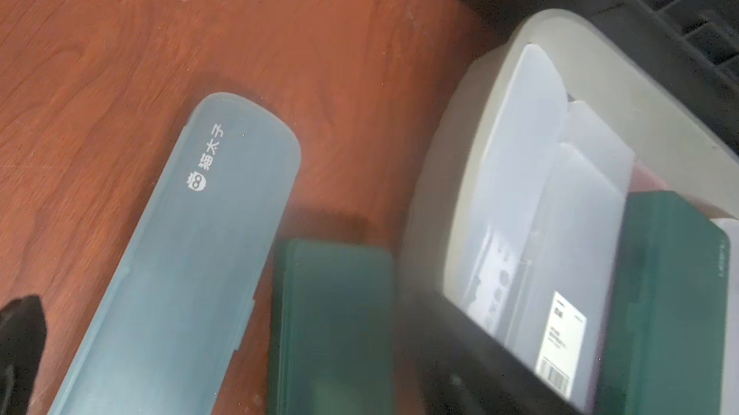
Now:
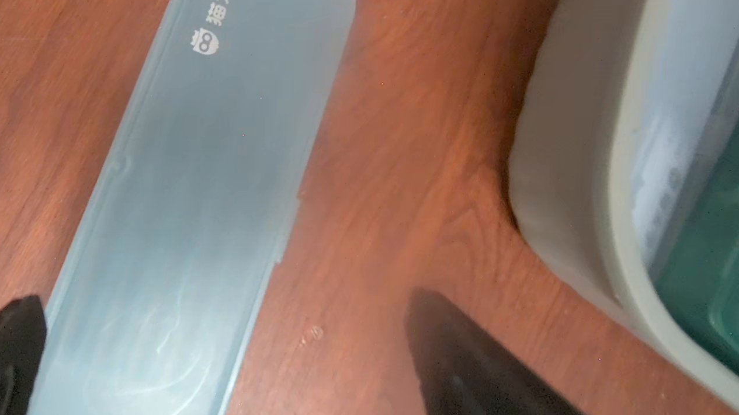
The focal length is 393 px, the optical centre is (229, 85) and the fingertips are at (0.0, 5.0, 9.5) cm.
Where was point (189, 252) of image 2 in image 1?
[171, 340]
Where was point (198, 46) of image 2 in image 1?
[191, 184]
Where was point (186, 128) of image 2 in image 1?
[177, 244]
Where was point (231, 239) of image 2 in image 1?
[201, 330]
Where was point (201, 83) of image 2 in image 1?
[191, 211]
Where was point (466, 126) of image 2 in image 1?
[369, 233]
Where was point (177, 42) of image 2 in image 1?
[177, 181]
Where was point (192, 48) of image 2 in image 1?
[187, 185]
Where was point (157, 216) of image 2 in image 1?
[150, 312]
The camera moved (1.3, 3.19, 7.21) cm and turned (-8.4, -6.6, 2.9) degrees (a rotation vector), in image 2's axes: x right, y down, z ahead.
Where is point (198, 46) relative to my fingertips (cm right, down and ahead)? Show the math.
Same point in image 1: (191, 184)
Lens distortion: small, but non-square pixels can throw off triangulation
Depth ~ 16.4 cm
Right of the camera = (x - centre x) * depth / focal length = (198 - 229) * 16.4 / 393 = -1.3 cm
Down from the camera = (y - centre y) * depth / focal length = (46 - 85) * 16.4 / 393 = -1.6 cm
Offset = (right, down, depth) - fingertips = (-1.3, -1.6, 16.4) - (0.0, 5.0, 9.5) = (-1.3, -6.6, 6.9) cm
Would the fingertips close on that exact spot? no
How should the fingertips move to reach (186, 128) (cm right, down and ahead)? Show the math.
Same point in image 1: (177, 244)
Lens distortion: small, but non-square pixels can throw off triangulation
Depth ~ 16.2 cm
Right of the camera = (x - centre x) * depth / focal length = (186 - 229) * 16.2 / 393 = -1.8 cm
Down from the camera = (y - centre y) * depth / focal length = (128 - 85) * 16.2 / 393 = 1.8 cm
Offset = (right, down, depth) - fingertips = (-1.8, 1.8, 16.2) - (0.0, 5.0, 9.5) = (-1.8, -3.2, 6.7) cm
Would the fingertips close on that exact spot? no
